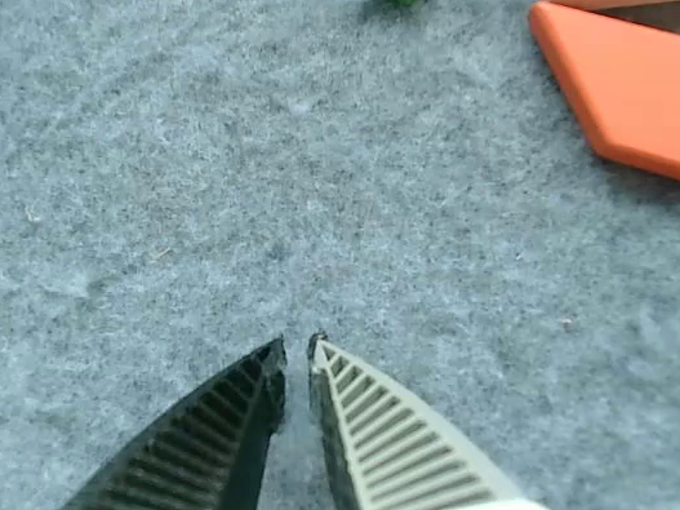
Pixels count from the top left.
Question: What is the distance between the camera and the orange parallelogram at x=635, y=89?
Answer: 117 mm

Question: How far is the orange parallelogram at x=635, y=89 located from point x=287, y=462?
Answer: 105 mm

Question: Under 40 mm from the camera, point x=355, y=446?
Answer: no

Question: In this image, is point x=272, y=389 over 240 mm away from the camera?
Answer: no

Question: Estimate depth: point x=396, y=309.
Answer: 129 mm

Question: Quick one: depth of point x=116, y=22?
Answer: 144 mm

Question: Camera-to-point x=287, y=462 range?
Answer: 128 mm

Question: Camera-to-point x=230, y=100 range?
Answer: 138 mm

